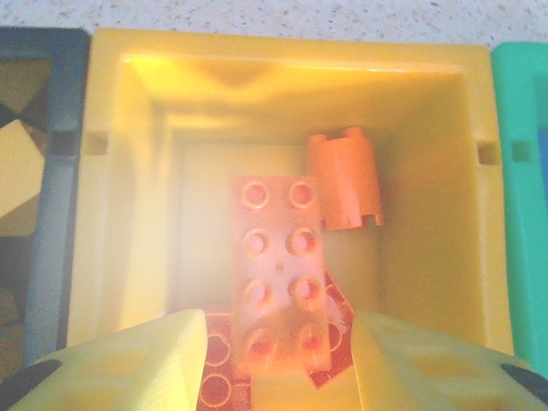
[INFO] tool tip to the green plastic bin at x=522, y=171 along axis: 24 mm
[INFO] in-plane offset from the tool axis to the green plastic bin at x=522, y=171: right: 71 mm, then up: 38 mm
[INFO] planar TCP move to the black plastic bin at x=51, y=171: left: 62 mm, then up: 40 mm
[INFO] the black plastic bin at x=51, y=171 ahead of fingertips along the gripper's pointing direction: 16 mm
